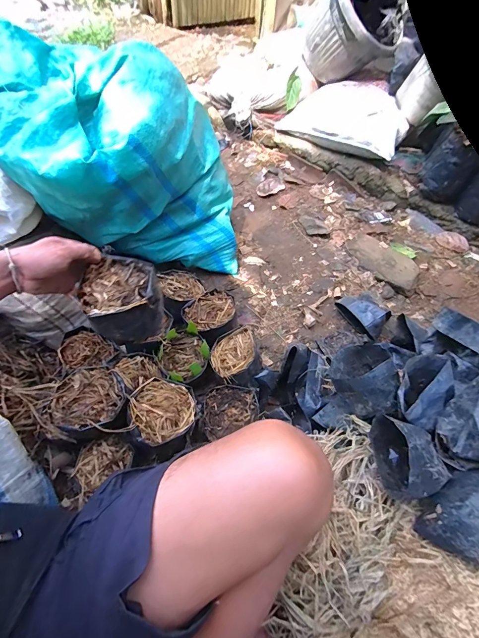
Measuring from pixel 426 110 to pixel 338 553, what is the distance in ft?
4.346

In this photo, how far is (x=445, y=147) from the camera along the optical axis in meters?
1.028

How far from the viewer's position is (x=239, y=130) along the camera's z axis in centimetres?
133.4

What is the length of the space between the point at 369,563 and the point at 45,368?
2.205 feet

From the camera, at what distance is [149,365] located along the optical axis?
2.217 ft

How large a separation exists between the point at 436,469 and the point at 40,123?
84.1 centimetres

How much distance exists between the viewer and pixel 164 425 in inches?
20.97

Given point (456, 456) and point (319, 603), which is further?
point (456, 456)

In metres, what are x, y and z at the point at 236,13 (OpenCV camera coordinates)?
(-0.018, -2.049, 2.140)

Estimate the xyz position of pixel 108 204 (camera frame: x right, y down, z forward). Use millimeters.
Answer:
(-253, -222, 618)

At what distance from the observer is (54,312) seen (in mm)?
656

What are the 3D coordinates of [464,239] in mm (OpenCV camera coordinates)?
(779, -277, 1103)

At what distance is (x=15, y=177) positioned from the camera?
569 mm

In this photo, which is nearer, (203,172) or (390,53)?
(203,172)

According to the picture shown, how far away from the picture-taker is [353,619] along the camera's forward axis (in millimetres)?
427

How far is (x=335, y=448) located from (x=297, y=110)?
1.231m

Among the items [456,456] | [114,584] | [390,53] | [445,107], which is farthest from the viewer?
[390,53]

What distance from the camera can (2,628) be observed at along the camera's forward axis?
313 millimetres

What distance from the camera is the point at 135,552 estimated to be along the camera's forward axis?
0.306 m

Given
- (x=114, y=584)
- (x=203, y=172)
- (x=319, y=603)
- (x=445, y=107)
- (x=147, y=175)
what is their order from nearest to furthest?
(x=114, y=584) → (x=319, y=603) → (x=147, y=175) → (x=203, y=172) → (x=445, y=107)

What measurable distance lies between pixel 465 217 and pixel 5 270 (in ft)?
4.256

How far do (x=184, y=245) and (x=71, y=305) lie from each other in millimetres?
321

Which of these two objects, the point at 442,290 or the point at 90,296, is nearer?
the point at 90,296
